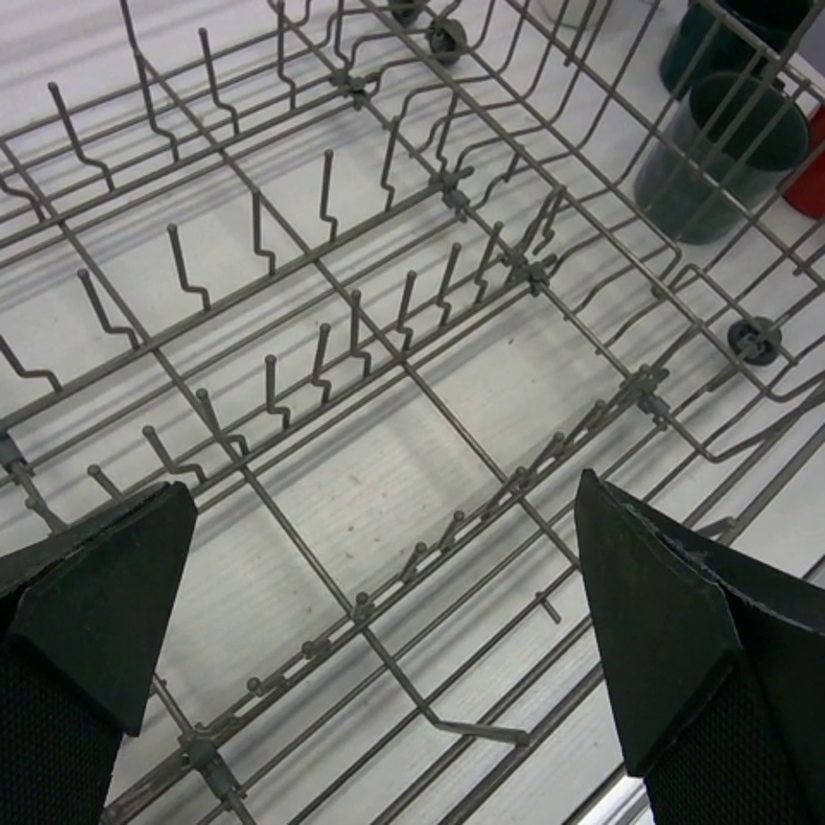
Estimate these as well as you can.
Query: Identify whether the dark teal cup at pixel (702, 50) is left or right of the gripper in the image.
Result: Right, no doubt.
Query: How far does the hand have to reach forward to get level with the dark teal cup at pixel (702, 50)? Use millimetres. No need to be exact.
Result: 342 mm along the approach axis.
